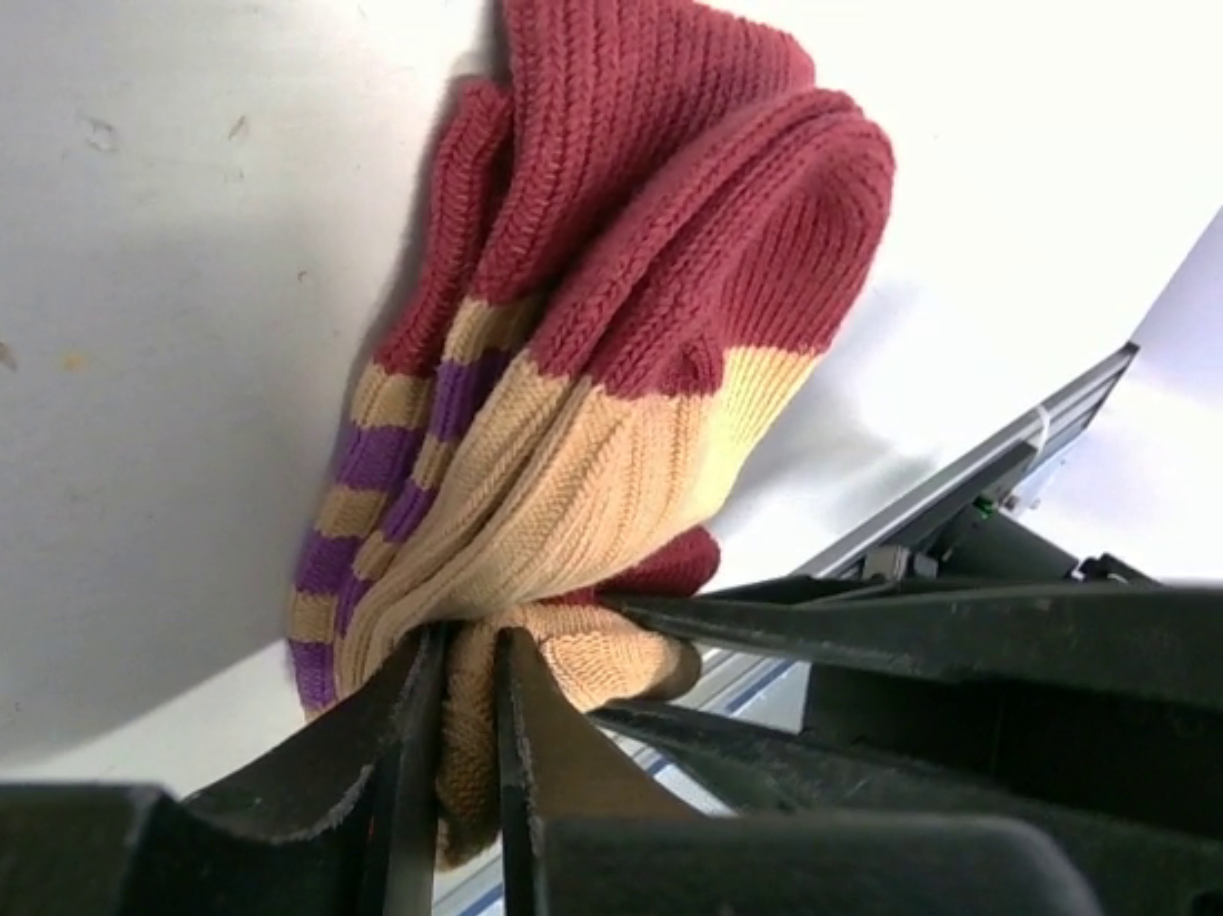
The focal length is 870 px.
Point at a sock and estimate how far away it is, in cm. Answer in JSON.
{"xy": [697, 316], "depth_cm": 12.0}
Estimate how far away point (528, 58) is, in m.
0.108
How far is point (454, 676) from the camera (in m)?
0.136
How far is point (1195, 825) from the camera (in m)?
0.150
